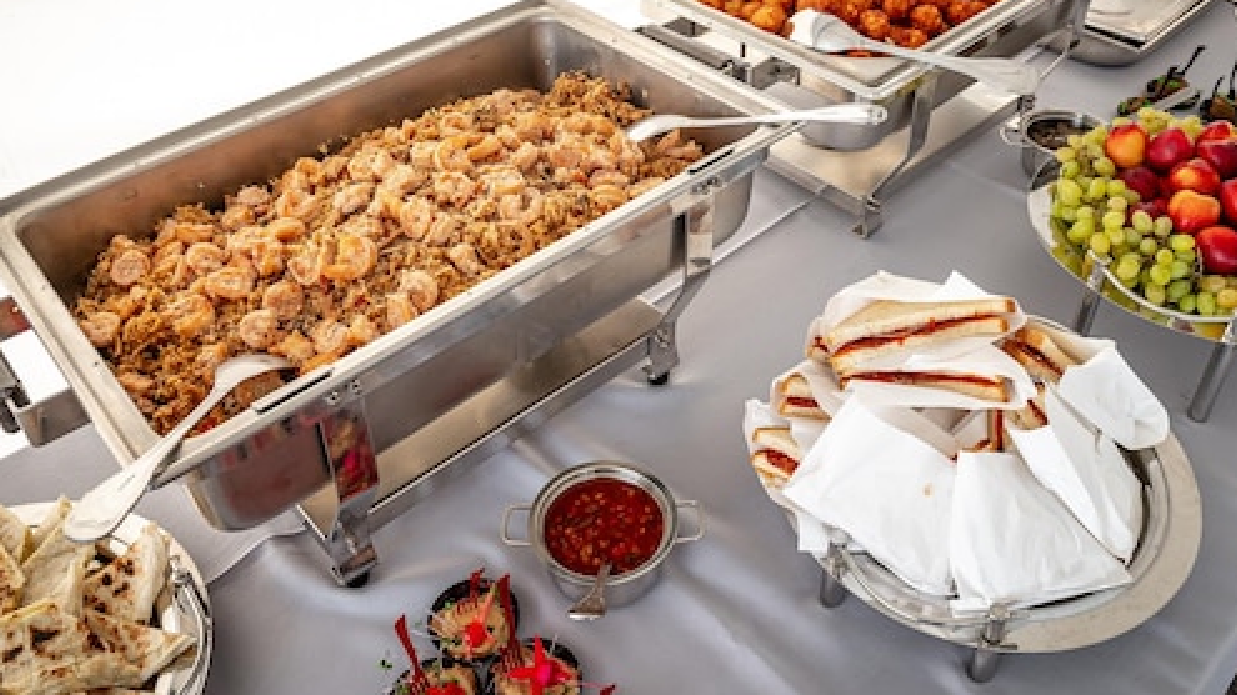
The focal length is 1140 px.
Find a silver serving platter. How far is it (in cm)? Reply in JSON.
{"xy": [1215, 326], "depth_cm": 95.9}
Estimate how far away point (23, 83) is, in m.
1.046
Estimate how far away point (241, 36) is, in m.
1.181
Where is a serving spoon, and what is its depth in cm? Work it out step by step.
Position in the image: (768, 118)
Opposite edges: (625, 128), (885, 111)
Apparent span = √((885 - 625)² + (128 - 111)²) = 261 px
Physical span ≈ 22.3 cm
Distance from the camera = focal length × physical span / apparent span = 1140 × 22.3 / 261 = 97.4 cm
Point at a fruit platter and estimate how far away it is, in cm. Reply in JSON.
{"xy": [1215, 231], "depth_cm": 97.8}
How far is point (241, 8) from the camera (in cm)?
116.4
